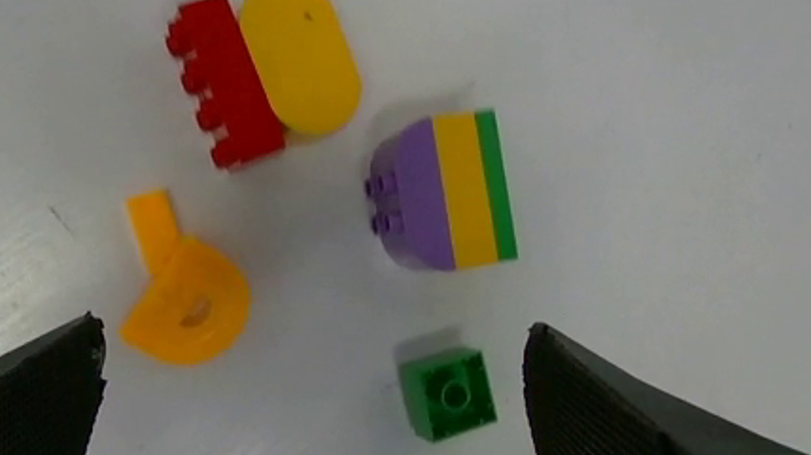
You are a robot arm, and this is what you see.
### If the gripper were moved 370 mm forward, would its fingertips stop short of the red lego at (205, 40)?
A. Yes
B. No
B

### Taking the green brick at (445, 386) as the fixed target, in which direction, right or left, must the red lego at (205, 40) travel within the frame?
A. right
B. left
A

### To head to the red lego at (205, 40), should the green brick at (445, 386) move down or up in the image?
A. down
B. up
B

